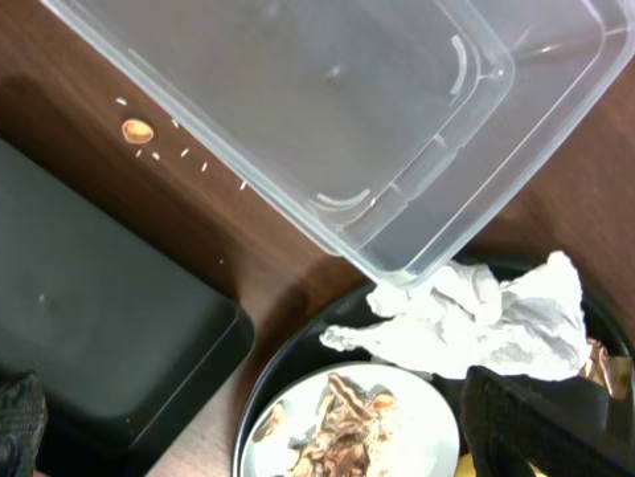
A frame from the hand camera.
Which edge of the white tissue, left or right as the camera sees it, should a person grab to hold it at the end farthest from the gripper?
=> right
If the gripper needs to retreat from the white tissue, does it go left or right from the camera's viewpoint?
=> left
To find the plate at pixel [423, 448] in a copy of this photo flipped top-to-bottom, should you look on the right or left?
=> right
